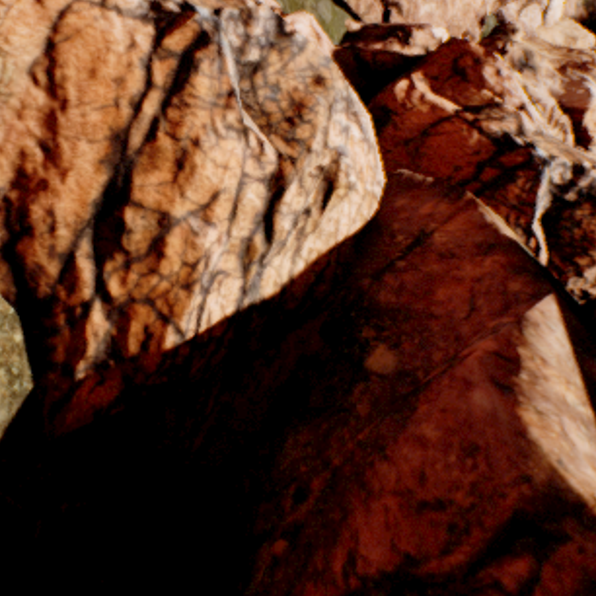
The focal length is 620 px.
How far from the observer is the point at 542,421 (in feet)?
36.3

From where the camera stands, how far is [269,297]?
14482mm

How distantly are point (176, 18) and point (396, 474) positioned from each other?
9567 millimetres

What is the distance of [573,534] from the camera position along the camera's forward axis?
9716 millimetres

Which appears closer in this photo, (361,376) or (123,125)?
(123,125)

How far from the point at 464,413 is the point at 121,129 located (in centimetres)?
806

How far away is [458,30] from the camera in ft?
96.5

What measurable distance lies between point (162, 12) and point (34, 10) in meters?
2.63

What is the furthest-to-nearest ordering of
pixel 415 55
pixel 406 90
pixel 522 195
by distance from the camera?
pixel 415 55 → pixel 406 90 → pixel 522 195

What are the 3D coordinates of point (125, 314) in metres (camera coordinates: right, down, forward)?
(-3.45, 0.29, 12.14)

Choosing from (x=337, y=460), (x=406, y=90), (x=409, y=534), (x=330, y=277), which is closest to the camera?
(x=409, y=534)

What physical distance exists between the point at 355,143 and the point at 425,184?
3643 millimetres

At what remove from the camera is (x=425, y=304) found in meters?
15.3

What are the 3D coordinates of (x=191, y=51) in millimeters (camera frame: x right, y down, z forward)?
(-2188, -5115, 12110)

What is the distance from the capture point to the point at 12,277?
11.7m

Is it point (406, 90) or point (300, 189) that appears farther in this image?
point (406, 90)

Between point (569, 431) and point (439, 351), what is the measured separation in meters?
3.31

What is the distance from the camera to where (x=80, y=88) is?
11.5m

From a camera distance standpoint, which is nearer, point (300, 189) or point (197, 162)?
point (197, 162)

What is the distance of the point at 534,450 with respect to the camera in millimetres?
10604

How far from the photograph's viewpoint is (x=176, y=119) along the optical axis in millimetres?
12104

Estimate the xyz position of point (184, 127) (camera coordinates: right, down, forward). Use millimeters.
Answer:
(-2327, -3491, 12118)

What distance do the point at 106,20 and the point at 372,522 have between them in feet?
34.2
